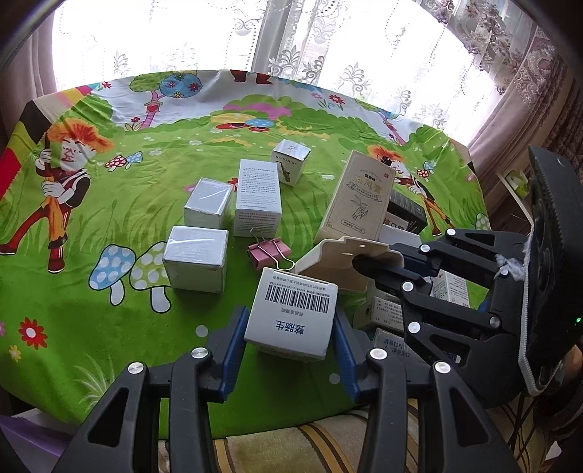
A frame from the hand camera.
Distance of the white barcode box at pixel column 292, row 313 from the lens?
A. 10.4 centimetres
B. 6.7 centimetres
A
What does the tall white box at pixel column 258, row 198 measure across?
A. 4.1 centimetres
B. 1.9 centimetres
A
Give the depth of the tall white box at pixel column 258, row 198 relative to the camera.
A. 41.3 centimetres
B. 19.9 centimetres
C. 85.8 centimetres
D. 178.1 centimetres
B
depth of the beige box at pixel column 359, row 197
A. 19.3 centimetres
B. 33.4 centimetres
A
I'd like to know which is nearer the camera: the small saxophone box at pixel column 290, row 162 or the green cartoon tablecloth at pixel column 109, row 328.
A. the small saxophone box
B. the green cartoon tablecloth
B
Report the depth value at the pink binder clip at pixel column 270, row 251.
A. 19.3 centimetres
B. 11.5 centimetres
A
